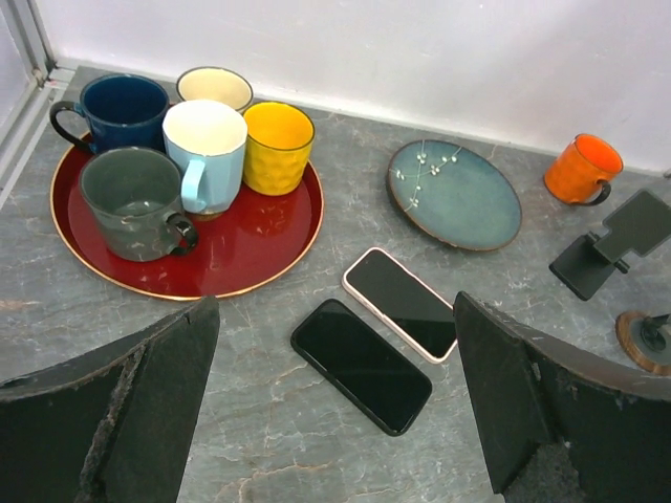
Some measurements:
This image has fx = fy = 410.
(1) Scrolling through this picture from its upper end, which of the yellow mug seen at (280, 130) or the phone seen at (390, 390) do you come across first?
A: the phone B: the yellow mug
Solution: B
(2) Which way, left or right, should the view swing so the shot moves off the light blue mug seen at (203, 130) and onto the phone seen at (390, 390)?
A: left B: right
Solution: B
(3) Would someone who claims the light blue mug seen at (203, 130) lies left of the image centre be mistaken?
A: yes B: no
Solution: B
